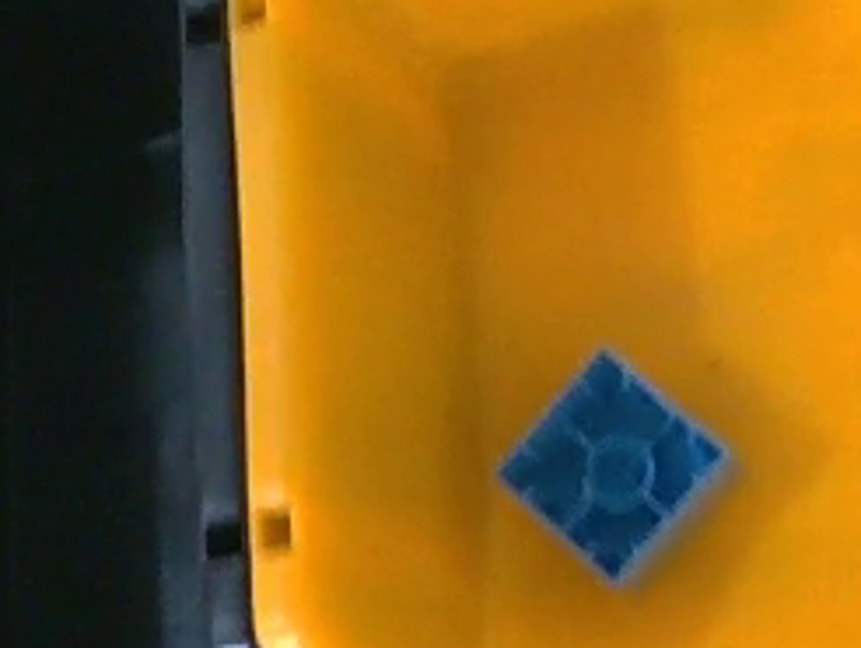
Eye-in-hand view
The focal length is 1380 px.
For the shortest reach from an image edge to the yellow bin near (631, 47), should the arm enter from the left or right edge?
Right

Imagine arms parked at each side of the frame. Which arm, right or left, would need to stretch more to reach the small blue brick near (614, 464)?
Left

Relative to the yellow bin near (631, 47), is the camera's pointing error a rightward one?
No

